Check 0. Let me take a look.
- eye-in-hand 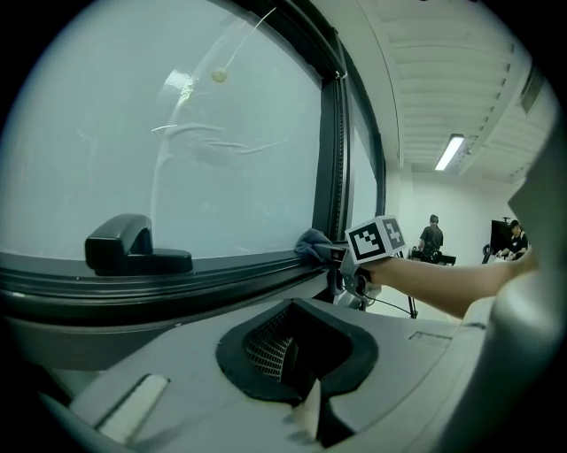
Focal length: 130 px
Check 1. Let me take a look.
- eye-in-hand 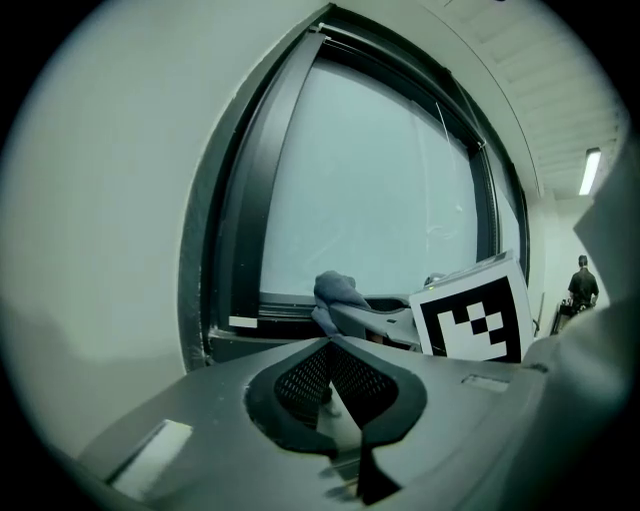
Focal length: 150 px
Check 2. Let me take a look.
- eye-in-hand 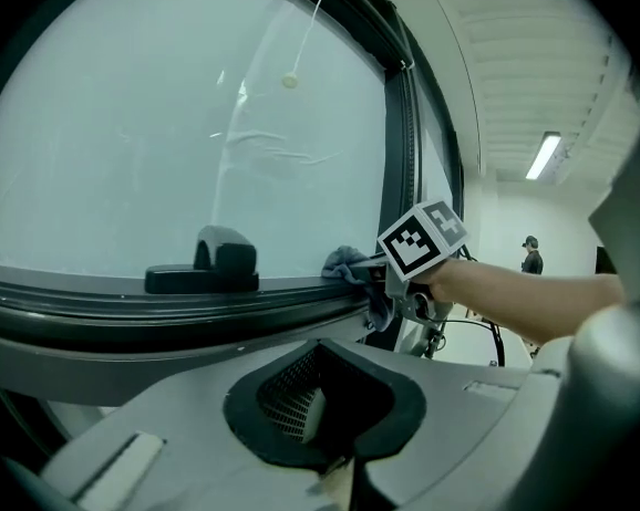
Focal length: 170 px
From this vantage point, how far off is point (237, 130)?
6.8 in
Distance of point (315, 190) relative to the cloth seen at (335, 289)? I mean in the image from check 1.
7.6 in
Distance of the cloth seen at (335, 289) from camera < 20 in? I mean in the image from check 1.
yes
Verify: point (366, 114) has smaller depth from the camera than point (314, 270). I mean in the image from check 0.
no
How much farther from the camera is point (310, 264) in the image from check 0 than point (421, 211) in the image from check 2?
4.9 in
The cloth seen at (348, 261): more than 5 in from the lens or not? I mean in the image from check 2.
yes
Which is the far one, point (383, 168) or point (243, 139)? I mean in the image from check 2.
point (383, 168)
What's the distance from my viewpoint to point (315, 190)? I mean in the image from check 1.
10.9 in
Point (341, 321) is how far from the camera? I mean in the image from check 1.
6.6 in
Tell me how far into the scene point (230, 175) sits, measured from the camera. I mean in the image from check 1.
6.6 in
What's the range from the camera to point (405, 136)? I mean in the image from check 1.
13.8 in
